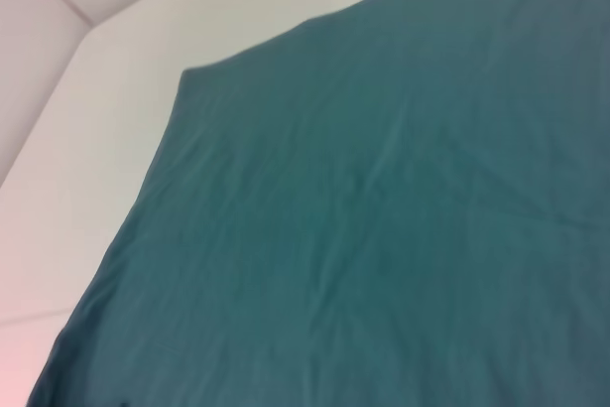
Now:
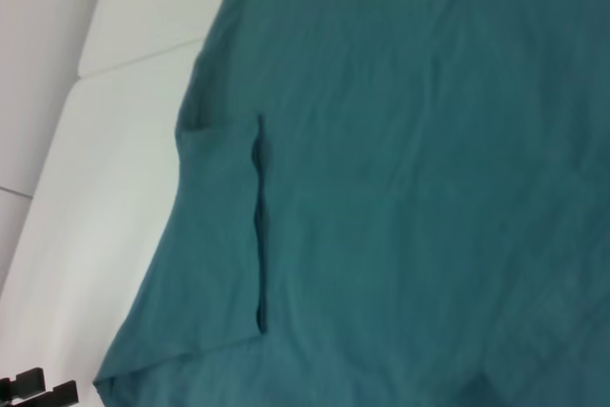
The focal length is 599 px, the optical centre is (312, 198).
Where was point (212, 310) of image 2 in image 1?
out of view
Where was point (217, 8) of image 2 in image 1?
[91, 278]
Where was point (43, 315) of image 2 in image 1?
out of view
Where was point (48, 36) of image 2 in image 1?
out of view
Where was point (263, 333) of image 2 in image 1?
out of view
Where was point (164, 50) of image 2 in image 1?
[24, 318]
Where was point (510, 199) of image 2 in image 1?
out of view
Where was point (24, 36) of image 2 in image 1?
out of view
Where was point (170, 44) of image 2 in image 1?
[32, 312]
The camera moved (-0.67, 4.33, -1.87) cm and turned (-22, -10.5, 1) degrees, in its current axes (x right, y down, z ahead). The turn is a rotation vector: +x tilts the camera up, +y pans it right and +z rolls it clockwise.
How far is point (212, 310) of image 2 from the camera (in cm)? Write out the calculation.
In image 1: out of view, so can't triangulate
Depth by eye ≈ 45.4 cm
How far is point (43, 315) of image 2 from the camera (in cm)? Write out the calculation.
In image 1: out of view, so can't triangulate
Depth by eye ≈ 65.6 cm
